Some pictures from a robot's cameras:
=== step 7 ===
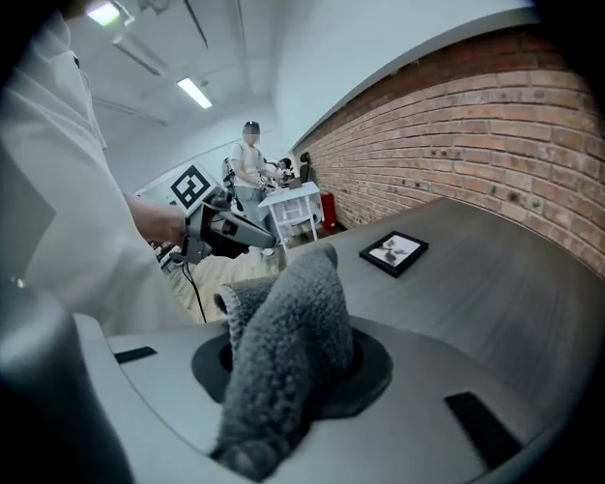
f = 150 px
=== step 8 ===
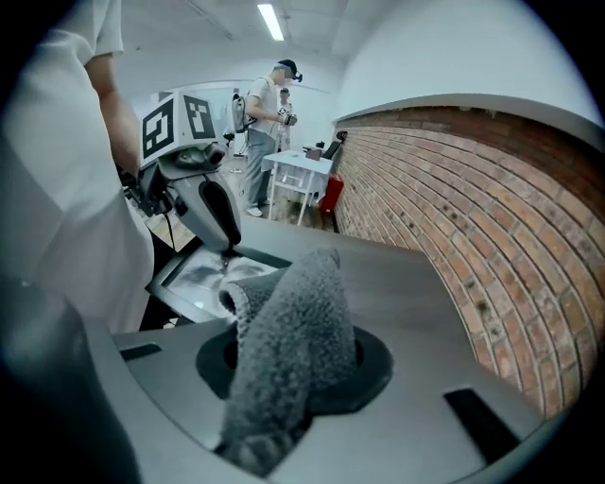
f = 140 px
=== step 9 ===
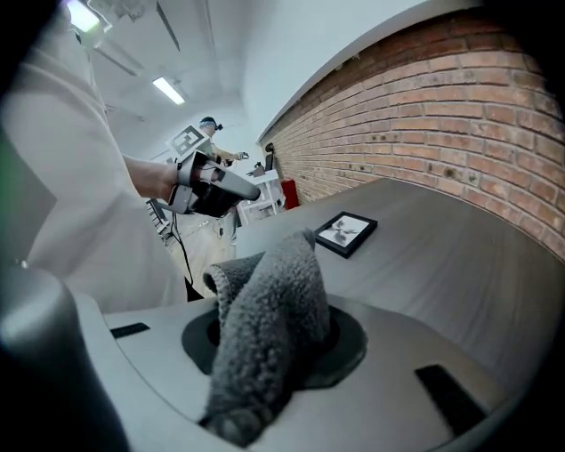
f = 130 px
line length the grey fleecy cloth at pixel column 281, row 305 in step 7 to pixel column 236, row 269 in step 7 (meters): 2.02
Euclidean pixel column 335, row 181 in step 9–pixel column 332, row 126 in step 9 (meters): 0.45
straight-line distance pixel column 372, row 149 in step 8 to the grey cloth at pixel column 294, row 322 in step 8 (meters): 1.62
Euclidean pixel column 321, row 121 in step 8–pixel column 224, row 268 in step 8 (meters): 3.94
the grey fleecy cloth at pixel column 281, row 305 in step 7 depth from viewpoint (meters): 0.06
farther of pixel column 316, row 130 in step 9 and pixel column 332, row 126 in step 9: pixel column 316, row 130 in step 9
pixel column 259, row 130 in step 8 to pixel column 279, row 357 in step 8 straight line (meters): 1.57
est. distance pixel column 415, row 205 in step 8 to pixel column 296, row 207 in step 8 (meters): 1.65
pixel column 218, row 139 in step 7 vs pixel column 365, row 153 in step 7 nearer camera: pixel column 365, row 153 in step 7
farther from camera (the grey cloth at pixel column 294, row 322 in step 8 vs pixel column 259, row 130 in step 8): pixel column 259, row 130 in step 8
